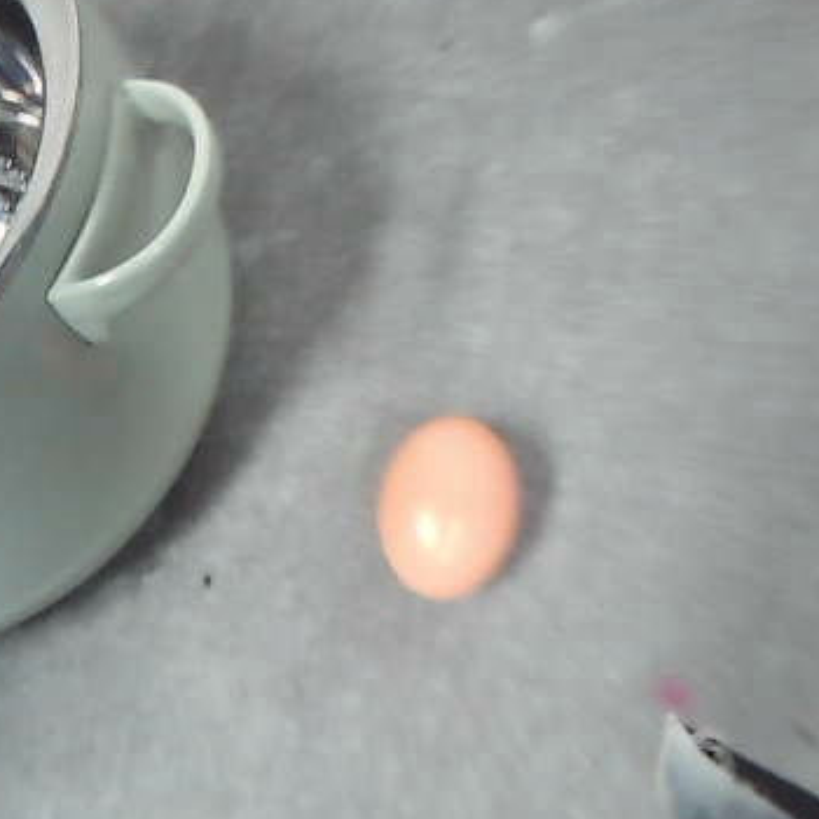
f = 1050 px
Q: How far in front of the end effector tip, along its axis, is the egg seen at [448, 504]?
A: Roughly 18.5 centimeters ahead of the tips.
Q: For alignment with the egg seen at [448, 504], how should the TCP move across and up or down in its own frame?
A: It's 3.8 centimeters to the right and 3.1 centimeters down in the gripper's frame.
